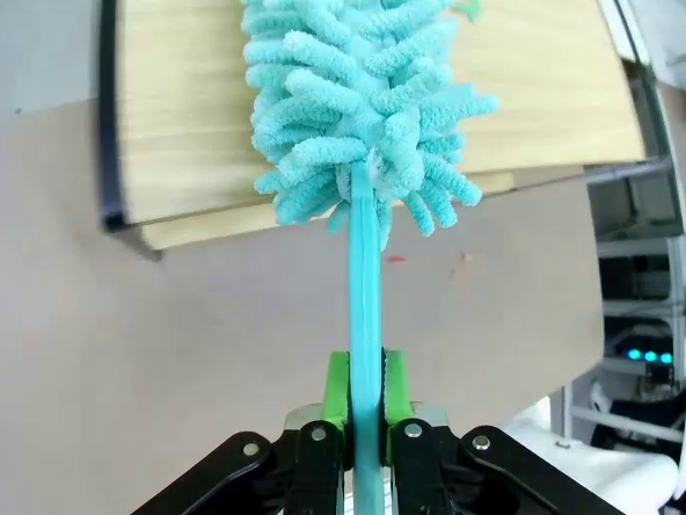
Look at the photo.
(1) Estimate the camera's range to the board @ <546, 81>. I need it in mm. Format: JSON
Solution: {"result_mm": 247}
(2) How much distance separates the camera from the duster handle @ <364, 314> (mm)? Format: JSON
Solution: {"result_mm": 125}
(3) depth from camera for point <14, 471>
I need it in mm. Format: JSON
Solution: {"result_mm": 368}
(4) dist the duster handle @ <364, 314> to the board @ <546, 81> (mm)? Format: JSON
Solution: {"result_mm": 226}
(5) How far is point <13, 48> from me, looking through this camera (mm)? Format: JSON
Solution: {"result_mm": 907}
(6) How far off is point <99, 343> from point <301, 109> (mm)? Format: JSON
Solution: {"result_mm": 435}
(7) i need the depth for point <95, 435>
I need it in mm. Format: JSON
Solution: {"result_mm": 419}
